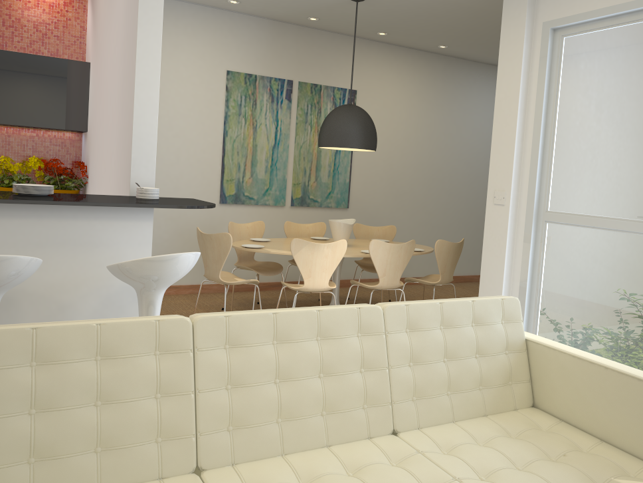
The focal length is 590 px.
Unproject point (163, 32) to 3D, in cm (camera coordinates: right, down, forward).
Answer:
(-168, -222, 616)

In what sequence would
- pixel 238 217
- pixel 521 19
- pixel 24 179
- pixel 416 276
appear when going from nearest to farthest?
pixel 521 19
pixel 24 179
pixel 238 217
pixel 416 276

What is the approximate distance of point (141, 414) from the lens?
1884 millimetres

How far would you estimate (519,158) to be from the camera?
4.59 metres

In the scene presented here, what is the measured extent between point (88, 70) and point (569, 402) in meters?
5.01

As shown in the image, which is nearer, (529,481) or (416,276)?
(529,481)

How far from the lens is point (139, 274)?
2790mm

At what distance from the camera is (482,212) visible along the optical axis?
28.5 feet

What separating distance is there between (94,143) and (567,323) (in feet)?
13.7

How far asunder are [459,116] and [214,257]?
4.71m

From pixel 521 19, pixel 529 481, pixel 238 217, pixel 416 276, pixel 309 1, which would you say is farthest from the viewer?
pixel 416 276

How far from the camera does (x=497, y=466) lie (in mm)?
2136

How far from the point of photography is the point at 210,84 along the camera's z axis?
21.3 ft

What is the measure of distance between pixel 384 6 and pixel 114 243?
404cm

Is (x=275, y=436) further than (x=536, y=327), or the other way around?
(x=536, y=327)

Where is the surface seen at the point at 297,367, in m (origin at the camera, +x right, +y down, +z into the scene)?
(-0.09, 0.46, 2.17)

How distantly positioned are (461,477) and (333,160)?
5614 millimetres

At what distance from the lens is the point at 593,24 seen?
13.4 ft

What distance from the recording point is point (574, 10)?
417 cm

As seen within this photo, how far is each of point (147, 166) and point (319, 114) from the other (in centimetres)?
365

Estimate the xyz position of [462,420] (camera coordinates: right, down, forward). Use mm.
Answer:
(590, 744, 2495)

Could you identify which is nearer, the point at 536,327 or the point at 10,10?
the point at 536,327

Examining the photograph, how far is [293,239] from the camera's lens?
485 centimetres
